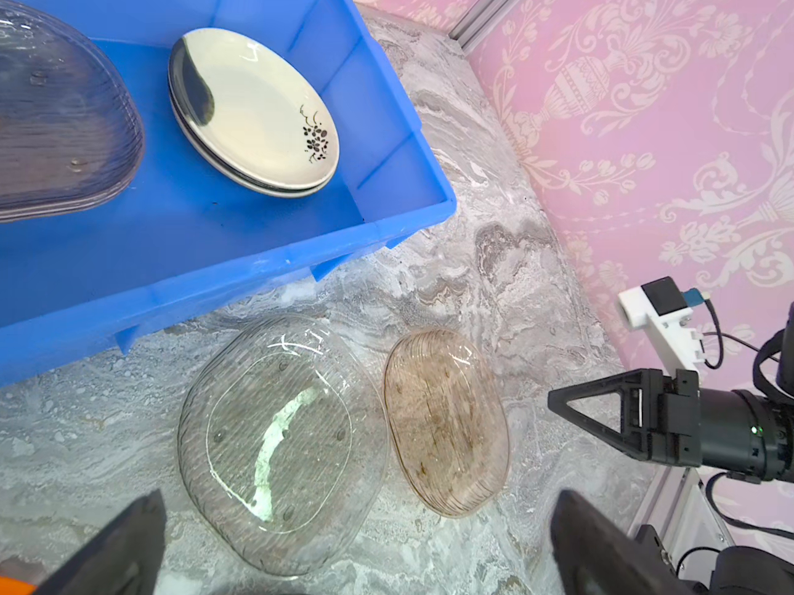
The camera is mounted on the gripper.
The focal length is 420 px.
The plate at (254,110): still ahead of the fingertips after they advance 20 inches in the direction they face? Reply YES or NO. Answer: NO.
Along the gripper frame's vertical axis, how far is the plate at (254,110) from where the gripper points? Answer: Up: 1.9 inches.
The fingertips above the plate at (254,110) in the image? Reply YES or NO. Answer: NO.
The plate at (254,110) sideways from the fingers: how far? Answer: Left: 3.4 inches.
